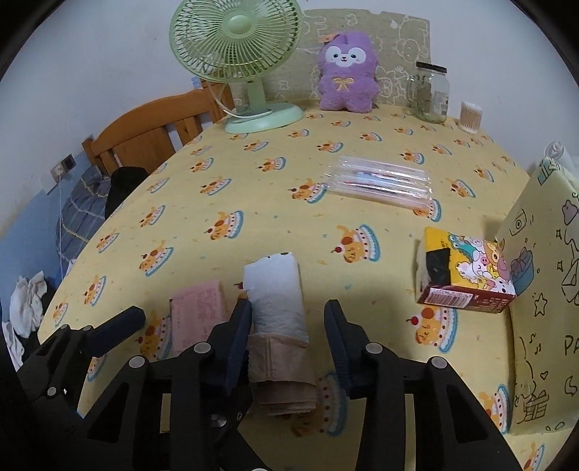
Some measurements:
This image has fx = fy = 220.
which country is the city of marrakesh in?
marrakesh is in morocco.
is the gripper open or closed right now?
the gripper is open.
How much more distant than the spot at (280, 376) is the green fan at (241, 65), in inches?
7.0 in.
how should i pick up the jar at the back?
grip it gently around the body and keep it upright, since it looks like glass and could break.
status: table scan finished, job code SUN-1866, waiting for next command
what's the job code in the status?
SUN-1866
Along the viewing direction, how far away is the purple plush toy at (345, 73), in inches?
13.9 in.
Is the white roll at (277, 290) in excess of 11 in from the lens? True or false?
False.
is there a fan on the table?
yes, there's a pale green fan at the back of the table.
